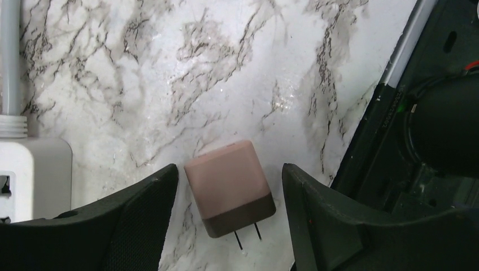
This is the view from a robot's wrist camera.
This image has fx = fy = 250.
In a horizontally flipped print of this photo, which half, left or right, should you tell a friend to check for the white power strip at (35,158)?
right
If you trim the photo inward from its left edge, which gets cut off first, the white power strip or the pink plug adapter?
the white power strip
